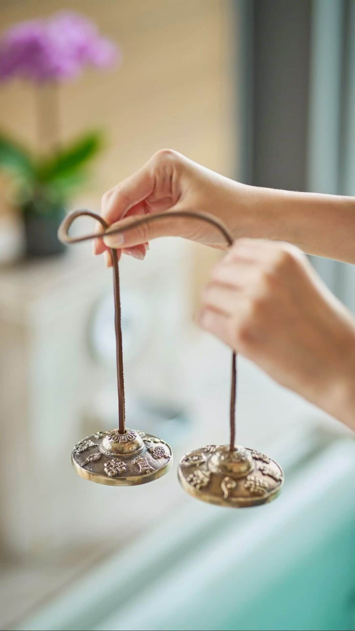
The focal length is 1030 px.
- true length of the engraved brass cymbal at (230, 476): 7.0cm
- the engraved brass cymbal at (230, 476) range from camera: 67.9cm
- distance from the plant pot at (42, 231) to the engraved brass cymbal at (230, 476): 90.5cm
